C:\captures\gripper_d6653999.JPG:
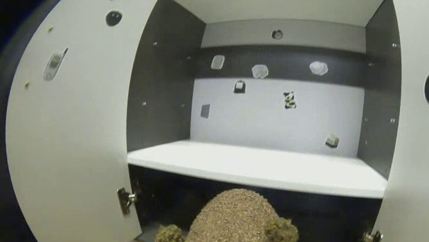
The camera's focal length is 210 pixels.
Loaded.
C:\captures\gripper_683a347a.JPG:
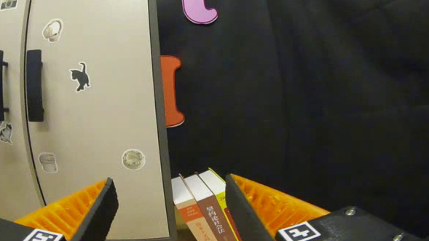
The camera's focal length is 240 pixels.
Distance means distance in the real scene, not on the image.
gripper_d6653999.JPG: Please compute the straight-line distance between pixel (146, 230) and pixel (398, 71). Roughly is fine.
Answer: 63 centimetres.
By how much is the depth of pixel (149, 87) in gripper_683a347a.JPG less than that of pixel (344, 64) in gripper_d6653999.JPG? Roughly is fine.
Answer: 6 centimetres.
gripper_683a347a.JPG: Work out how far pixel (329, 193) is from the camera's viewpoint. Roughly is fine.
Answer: 81 centimetres.
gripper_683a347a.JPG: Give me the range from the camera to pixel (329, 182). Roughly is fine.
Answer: 81 centimetres.
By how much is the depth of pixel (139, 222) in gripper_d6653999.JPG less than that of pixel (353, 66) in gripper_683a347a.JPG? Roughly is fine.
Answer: 29 centimetres.
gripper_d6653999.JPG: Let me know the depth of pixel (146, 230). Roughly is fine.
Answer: 40 centimetres.
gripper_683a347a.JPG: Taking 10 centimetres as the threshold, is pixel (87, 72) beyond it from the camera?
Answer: Yep.
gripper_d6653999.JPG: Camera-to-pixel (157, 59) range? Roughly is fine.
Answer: 47 centimetres.
